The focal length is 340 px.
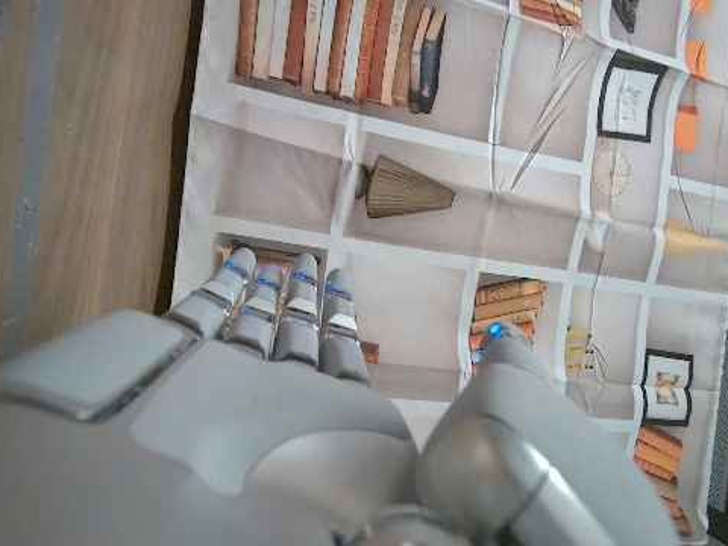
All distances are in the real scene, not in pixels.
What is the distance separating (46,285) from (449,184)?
0.426 meters

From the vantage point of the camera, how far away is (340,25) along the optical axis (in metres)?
0.423

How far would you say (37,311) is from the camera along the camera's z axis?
0.199 meters

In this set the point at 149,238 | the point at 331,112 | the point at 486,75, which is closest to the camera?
the point at 149,238

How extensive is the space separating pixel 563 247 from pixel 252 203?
0.444m

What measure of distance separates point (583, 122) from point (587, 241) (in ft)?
0.528

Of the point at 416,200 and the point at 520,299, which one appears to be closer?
the point at 416,200

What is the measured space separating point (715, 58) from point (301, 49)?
2.103ft

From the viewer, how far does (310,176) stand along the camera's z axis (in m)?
0.423

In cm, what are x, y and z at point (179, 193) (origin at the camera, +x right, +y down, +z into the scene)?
(-22.0, -8.7, 39.1)

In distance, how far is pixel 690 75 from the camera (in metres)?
0.545

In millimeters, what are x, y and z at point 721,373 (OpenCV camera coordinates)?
(582, 153, 576)

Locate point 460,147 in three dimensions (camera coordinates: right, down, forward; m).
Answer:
(0.129, -0.157, 0.467)

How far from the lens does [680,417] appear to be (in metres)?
0.555

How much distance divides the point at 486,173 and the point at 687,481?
22.51 inches

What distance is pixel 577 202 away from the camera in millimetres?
508

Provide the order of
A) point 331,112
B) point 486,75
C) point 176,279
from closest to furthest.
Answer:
point 176,279
point 331,112
point 486,75

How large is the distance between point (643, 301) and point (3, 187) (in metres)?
0.730

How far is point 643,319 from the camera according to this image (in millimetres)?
545

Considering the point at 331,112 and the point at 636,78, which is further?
the point at 636,78

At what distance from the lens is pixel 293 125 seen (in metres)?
0.410

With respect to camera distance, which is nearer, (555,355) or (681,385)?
(555,355)

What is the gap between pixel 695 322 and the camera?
564mm
